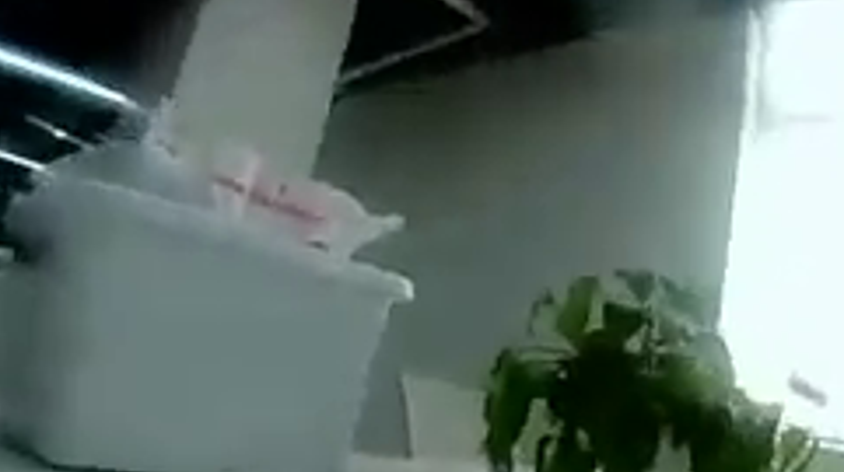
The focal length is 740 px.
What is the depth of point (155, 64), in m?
2.801
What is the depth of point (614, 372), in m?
0.871
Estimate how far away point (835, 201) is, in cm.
236.6
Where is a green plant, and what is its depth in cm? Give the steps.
Position in the image: (621, 368)
Edge pixels: (488, 390), (751, 401)
Apparent size = sqrt((751 - 488)**2 + (401 - 390)**2) = 263 px
Actual size ~ 32.0 cm
Depth = focal length * actual size / apparent size = 740 * 32.0 / 263 = 90.0 cm
